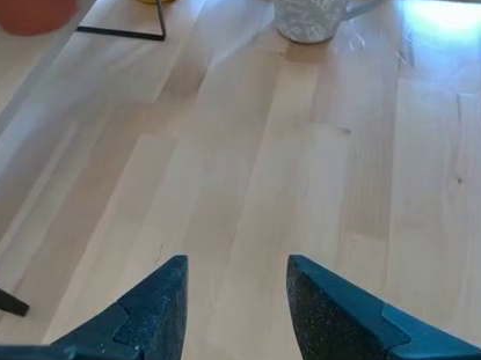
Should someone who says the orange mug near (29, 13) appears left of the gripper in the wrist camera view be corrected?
no
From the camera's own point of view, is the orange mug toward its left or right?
left
